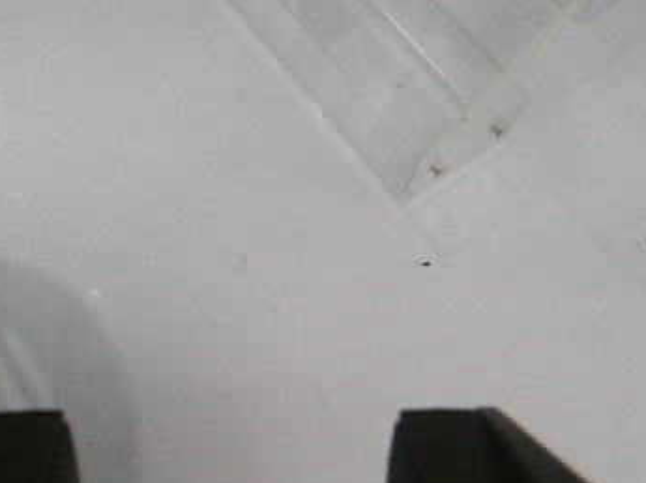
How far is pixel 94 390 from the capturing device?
32.8cm

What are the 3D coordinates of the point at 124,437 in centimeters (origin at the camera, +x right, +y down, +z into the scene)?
(-7.0, 7.0, 32.4)

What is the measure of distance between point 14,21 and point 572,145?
0.789ft

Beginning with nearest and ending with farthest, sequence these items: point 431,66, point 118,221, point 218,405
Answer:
point 218,405 < point 118,221 < point 431,66

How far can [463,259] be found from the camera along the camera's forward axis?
1.208ft

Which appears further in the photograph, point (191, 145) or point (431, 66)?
point (431, 66)

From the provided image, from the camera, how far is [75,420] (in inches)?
12.72

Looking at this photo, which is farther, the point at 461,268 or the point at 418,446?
the point at 461,268

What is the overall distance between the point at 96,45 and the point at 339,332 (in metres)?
0.161

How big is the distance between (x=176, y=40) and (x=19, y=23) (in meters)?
0.068

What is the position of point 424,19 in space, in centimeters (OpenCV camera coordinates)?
(4.4, -9.7, 41.1)

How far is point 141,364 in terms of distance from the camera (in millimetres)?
334

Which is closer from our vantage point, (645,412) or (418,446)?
(418,446)

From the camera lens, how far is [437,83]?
0.399 meters

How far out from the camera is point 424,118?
15.42 inches

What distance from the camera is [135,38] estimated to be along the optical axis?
39.1 centimetres

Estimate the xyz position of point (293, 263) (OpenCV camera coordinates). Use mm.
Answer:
(-12, 8, 358)

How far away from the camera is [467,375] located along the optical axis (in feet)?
1.147

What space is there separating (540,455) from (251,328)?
0.247 m

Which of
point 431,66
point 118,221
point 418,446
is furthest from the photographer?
point 431,66

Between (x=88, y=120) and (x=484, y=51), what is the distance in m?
0.172

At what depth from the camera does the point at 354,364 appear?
346mm

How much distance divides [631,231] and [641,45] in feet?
0.294
